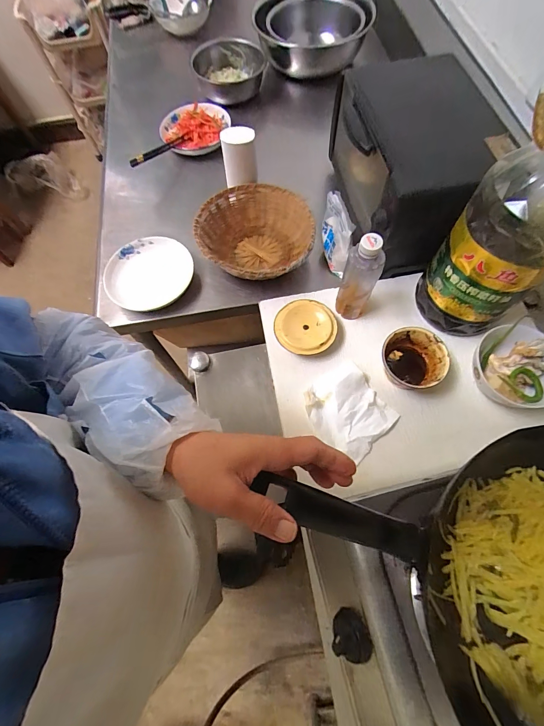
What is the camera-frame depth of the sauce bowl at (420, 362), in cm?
57.5
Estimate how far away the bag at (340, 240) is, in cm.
64.8
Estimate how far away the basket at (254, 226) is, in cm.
70.5
